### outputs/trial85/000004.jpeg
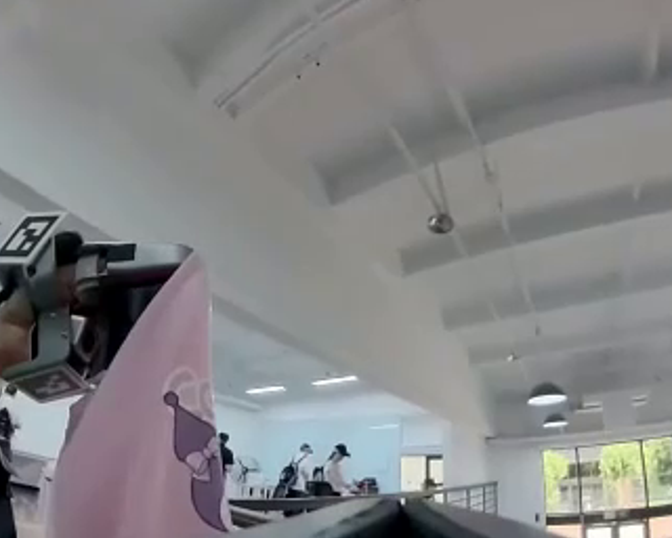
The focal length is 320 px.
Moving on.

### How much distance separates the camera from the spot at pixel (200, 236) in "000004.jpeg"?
Close to 224 cm.

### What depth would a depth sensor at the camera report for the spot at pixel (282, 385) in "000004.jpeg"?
That's 714 cm.

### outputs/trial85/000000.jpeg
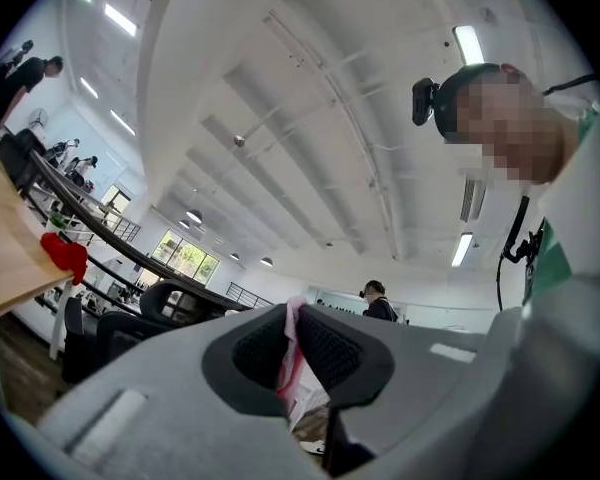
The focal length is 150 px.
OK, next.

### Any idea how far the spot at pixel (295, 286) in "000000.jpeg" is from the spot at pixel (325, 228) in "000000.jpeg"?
My estimate is 306 cm.

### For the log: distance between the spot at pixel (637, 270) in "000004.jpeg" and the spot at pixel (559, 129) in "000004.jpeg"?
About 315 cm apart.

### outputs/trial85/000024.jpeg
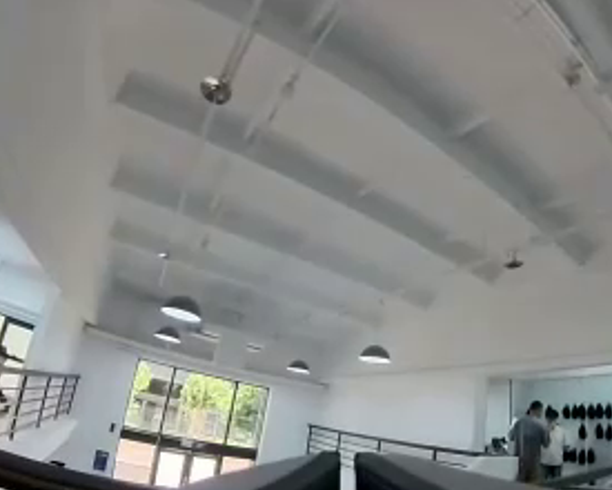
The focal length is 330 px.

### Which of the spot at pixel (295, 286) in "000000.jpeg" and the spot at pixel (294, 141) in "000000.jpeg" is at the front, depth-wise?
Going with the spot at pixel (294, 141) in "000000.jpeg".

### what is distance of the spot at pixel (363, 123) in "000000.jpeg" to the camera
Close to 183 cm.

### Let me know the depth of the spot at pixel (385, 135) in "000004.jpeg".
That's 289 cm.

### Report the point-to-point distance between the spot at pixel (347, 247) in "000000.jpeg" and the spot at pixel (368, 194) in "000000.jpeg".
Looks like 308 cm.

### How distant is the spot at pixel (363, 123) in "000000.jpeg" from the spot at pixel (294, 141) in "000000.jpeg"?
About 144 cm apart.

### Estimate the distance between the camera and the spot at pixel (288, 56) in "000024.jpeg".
That's 273 cm.

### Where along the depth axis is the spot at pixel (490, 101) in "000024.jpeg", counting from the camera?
Maybe 266 cm.

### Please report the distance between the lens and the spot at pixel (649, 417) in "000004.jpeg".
That's 455 cm.

